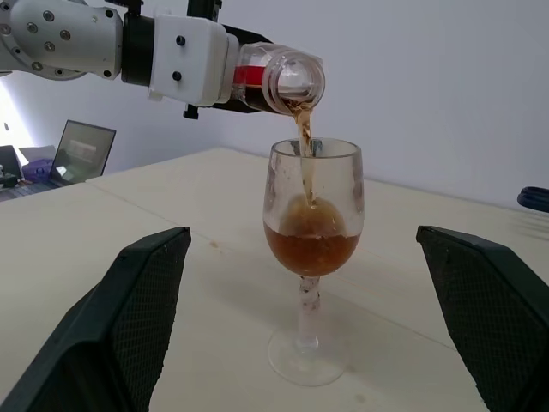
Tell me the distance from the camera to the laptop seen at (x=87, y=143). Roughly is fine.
1058 mm.
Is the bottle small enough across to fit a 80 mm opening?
Yep.
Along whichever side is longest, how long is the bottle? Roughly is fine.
58 mm.
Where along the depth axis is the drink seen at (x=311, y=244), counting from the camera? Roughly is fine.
215 mm.
